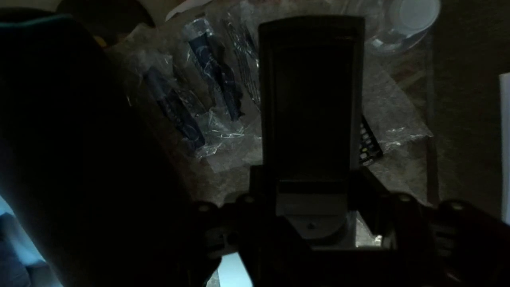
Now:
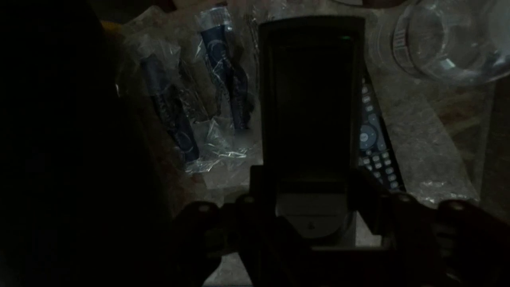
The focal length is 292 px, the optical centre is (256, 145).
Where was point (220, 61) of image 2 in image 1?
[209, 62]
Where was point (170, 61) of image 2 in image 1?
[166, 69]
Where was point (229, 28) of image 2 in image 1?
[211, 33]
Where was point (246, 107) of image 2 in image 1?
[236, 95]
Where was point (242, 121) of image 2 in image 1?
[235, 107]
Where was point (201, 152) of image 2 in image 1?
[206, 139]
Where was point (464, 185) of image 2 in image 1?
[419, 126]
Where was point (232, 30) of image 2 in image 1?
[212, 34]
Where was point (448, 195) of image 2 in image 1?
[409, 136]
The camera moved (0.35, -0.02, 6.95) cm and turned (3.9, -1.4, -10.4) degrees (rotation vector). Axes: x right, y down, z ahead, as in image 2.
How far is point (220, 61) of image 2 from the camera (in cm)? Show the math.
Same point in image 1: (209, 62)
Lens distortion: small
Without the rotation = (209, 62) rotated by (-3.9, 1.4, 10.4) degrees = (231, 77)
Shift in y = 77 - 61 = 16 px
Pixels from centre = 77 - 145 = -68 px
Depth = (focal length × move down - pixels from centre × move ahead) / shift = (292 × (-0.02) - (-68) × 6.95) / 16 = (-5.84 - (-472.6)) / 16 = 466.76 / 16 = 29.2 cm
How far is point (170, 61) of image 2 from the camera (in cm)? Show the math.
Same point in image 1: (166, 69)
Lens distortion: small
Without the rotation = (166, 69) rotated by (-3.9, 1.4, 10.4) degrees = (188, 76)
Shift in x = 188 - 170 = 18 px
Pixels from centre = 188 - 256 = -68 px
Depth = (focal length × move right - pixels from centre × move ahead) / shift = (292 × 0.35 - (-68) × 6.95) / 18 = (102.2 - (-472.6)) / 18 = 574.8 / 18 = 31.9 cm
